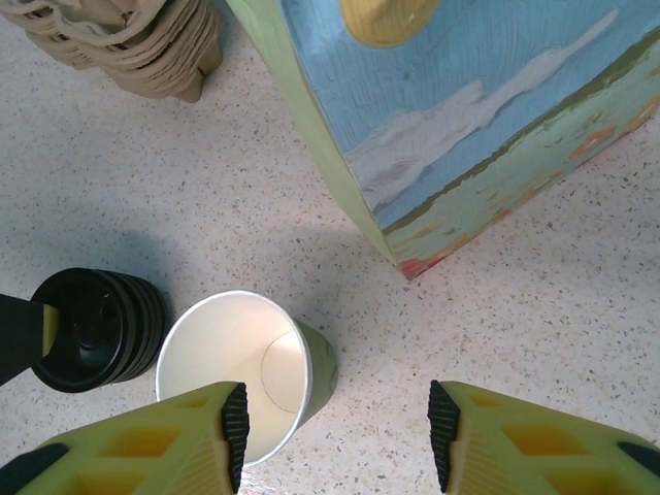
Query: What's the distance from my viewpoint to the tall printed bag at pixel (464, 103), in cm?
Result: Maybe 13.1 cm.
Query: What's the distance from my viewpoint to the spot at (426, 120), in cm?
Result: Maybe 12.7 cm.
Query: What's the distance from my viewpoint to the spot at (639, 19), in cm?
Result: Maybe 14.4 cm.
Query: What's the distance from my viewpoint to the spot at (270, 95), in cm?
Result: Maybe 38.3 cm.
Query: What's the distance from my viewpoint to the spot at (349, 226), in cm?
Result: Maybe 32.7 cm.
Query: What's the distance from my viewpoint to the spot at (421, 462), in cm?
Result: Maybe 26.9 cm.
